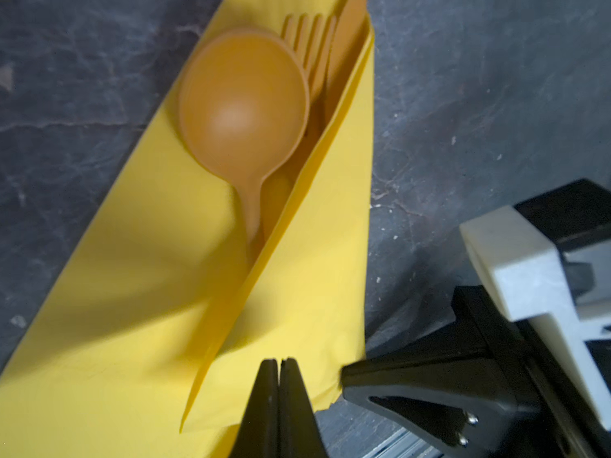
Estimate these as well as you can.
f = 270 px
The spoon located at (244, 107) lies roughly 8.5 centimetres from the fingertips.
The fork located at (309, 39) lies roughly 10.9 centimetres from the fingertips.
